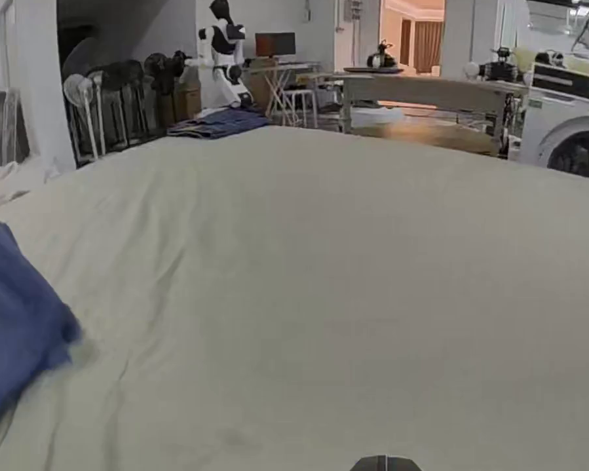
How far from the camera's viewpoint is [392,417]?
211 millimetres

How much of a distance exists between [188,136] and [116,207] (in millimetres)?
563

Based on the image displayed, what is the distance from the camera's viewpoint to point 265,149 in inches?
35.62

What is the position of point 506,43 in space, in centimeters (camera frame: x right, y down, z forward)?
(353.6, -367.2, 548.6)

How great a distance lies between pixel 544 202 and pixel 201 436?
621 mm

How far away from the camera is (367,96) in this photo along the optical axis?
1594 millimetres

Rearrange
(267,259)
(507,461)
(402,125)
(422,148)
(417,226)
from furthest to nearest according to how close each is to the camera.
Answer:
(402,125), (422,148), (417,226), (267,259), (507,461)

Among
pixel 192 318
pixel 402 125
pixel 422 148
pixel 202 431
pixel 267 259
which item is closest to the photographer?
pixel 202 431

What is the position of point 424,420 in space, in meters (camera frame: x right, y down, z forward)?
(0.079, 0.117, 0.205)

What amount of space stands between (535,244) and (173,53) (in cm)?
561.7

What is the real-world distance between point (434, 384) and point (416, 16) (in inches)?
283.84

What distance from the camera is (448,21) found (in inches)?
202.07

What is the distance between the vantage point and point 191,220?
531 mm

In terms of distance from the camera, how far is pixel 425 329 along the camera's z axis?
0.930 feet

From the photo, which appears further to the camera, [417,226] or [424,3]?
[424,3]

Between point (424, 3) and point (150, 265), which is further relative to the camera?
point (424, 3)

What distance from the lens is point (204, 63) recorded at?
364.5 centimetres

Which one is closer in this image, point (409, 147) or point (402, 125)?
point (409, 147)

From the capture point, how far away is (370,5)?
5.734 metres

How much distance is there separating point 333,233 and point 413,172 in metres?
0.319

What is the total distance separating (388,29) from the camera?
609.0 cm

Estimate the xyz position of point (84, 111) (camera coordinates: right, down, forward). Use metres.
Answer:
(-2.407, -1.442, 3.760)

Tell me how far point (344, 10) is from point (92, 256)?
6.446 m
